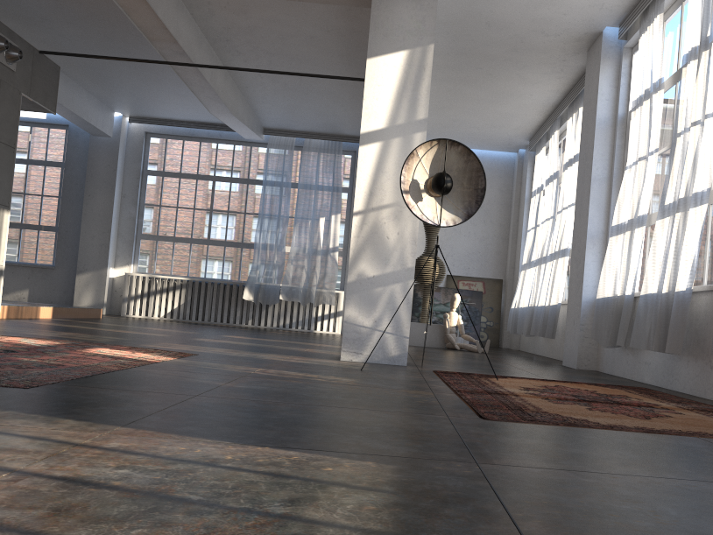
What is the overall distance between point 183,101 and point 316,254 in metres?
3.73

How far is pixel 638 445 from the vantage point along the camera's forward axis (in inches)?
115

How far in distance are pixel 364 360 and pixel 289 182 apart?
9388 mm

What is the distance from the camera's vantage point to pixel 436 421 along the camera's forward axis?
10.4 feet

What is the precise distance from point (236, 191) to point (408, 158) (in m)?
10.1

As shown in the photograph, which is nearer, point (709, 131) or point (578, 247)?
point (709, 131)

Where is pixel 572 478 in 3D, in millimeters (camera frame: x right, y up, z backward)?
(610, -597, -2139)

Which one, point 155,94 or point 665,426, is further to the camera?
point 155,94

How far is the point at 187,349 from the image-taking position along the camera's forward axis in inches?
259

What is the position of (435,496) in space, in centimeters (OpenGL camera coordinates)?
(19, -54, -180)

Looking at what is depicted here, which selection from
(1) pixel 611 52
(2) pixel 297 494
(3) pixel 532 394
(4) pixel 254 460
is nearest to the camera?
(2) pixel 297 494

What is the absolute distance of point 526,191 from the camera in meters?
14.8

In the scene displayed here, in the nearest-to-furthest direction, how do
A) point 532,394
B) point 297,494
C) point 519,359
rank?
point 297,494
point 532,394
point 519,359

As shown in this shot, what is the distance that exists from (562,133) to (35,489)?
1237 cm

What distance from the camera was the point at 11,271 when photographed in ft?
52.7

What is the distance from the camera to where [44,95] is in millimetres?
10235

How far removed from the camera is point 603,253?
29.0ft

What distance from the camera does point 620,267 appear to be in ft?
26.0

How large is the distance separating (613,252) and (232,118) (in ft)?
24.3

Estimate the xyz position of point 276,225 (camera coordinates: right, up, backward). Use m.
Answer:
(-1.60, 0.84, -15.76)

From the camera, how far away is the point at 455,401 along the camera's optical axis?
4038mm

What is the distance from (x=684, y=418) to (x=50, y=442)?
10.6 ft

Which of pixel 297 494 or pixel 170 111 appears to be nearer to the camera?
pixel 297 494
